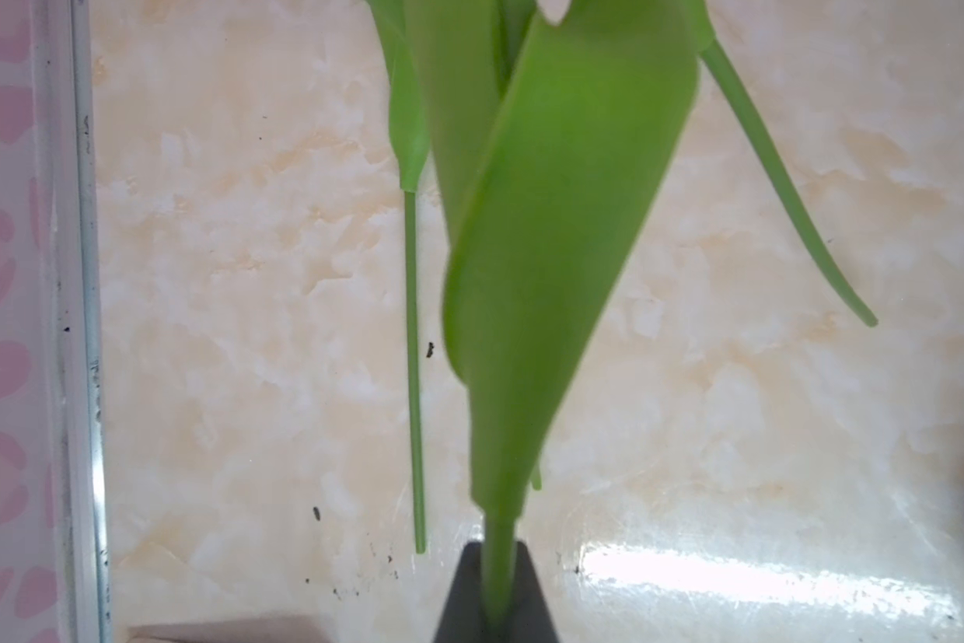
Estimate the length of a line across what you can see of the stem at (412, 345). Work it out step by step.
Actual size ≈ 17.2 cm
Edges: (408, 191), (419, 553)
Size in the image = √((419 - 408)² + (553 - 191)²) = 362 px
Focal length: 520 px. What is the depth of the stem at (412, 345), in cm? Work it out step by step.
Depth = focal length × actual size / size in the image = 520 × 17.2 / 362 = 24.7 cm
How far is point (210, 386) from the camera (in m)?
0.280
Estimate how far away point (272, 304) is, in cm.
27.0
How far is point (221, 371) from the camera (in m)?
0.278
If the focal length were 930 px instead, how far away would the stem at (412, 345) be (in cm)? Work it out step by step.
Depth = focal length × actual size / size in the image = 930 × 17.2 / 362 = 44.2 cm
